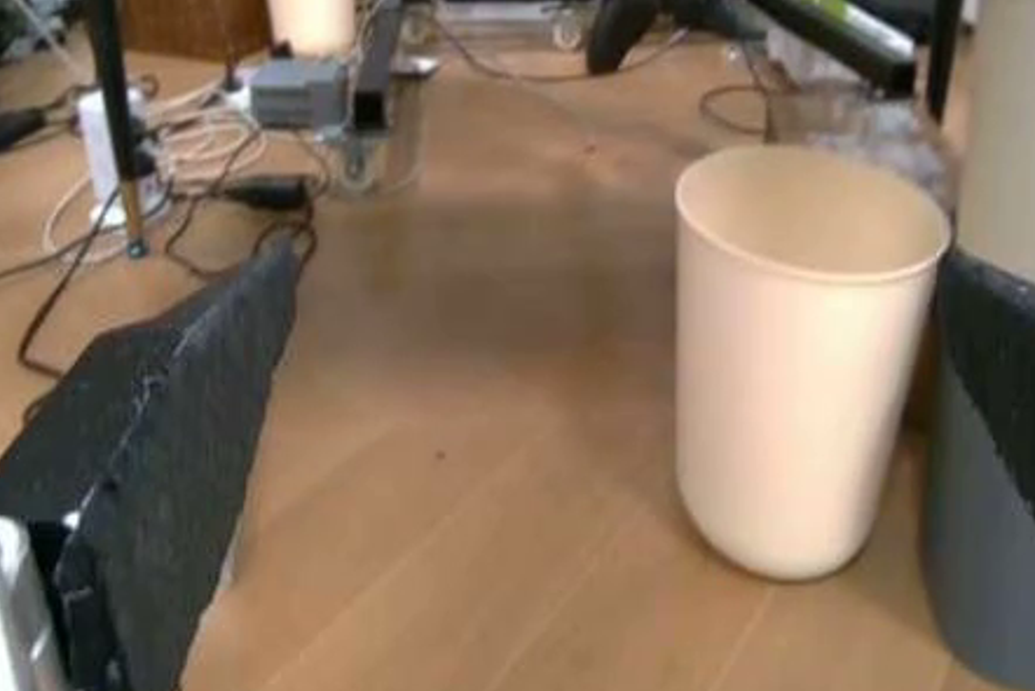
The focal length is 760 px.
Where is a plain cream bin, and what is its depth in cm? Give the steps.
Location: (780, 387)
Opposite edges: (677, 363), (912, 363)
Span in the image = 912 - 677 = 235 px
Actual span ≈ 18.9 cm
Depth = focal length × actual span / span in the image = 760 × 18.9 / 235 = 61.1 cm
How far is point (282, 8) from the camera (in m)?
1.898
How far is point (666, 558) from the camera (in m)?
0.720
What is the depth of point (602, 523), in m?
0.755
